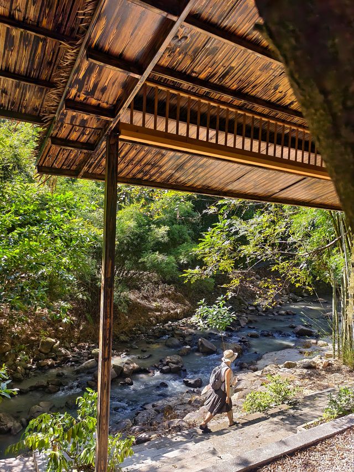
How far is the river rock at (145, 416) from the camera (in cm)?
488.3
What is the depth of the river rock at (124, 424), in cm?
466.0
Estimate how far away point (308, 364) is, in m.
6.02
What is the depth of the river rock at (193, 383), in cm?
605.1
